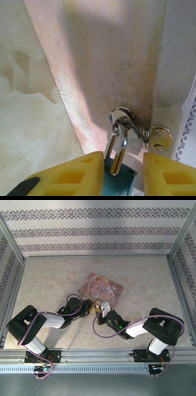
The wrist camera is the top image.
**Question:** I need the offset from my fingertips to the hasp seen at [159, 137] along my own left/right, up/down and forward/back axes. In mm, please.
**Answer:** Right: 19 millimetres, up: 15 millimetres and forward: 1 millimetre.

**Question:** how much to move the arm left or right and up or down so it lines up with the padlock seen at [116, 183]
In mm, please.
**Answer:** Left: 4 millimetres and down: 12 millimetres.

